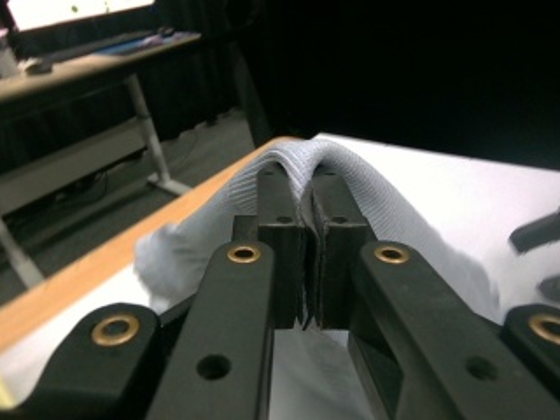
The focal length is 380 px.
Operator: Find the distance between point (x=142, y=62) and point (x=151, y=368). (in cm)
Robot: I get 130.7 centimetres.
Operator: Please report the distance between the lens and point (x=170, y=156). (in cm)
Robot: 230.6 centimetres.
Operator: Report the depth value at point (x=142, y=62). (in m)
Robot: The camera is 1.193 metres from point (x=142, y=62).
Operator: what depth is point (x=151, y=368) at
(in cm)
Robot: Its depth is about 5.8 centimetres.
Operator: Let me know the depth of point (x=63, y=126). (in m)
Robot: That's 1.843 metres.
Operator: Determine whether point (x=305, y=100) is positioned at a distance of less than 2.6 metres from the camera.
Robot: yes
